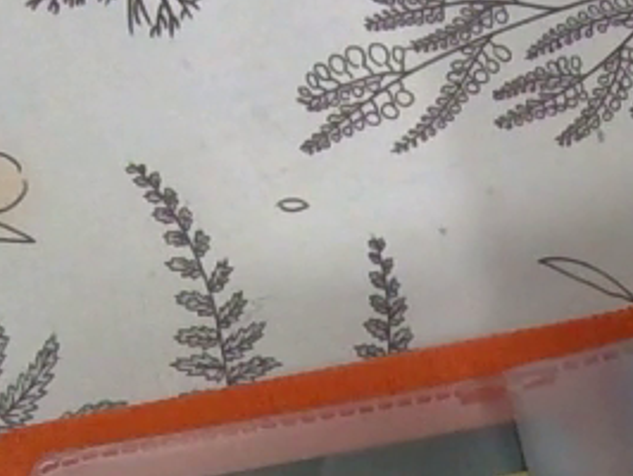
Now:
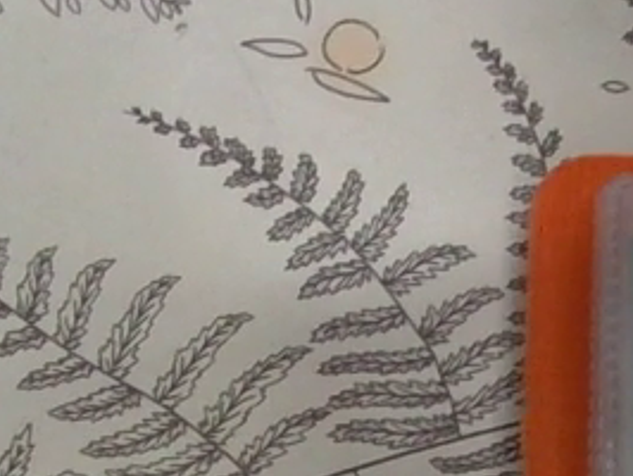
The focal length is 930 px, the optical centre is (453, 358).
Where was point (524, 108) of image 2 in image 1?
[188, 238]
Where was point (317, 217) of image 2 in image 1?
out of view
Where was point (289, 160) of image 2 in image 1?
out of view
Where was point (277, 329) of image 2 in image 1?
out of view
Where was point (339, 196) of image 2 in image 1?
out of view
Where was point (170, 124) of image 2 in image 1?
out of view
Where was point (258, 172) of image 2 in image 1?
out of view
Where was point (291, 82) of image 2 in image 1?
out of view
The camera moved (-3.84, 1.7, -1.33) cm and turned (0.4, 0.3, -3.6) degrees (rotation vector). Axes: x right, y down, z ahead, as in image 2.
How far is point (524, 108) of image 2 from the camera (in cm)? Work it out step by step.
In image 1: (188, 238)
Lens distortion: small
Without the rotation = (188, 238) rotated by (-0.4, -0.3, 3.6) degrees = (191, 228)
Parallax in x = 191 - 524 = -333 px
Pixels from centre = 191 - 453 = -262 px
Depth = (focal length * move right - pixels from centre * move ahead) / parallax = (930 * (-3.84) - (-262) * (-1.33)) / (-333) = (-3571.2 - 348.46) / (-333) = -3919.66 / (-333) = 11.8 cm
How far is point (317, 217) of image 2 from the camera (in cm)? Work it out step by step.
In image 1: out of view, so can't triangulate
Estimated depth ≈ 11.4 cm
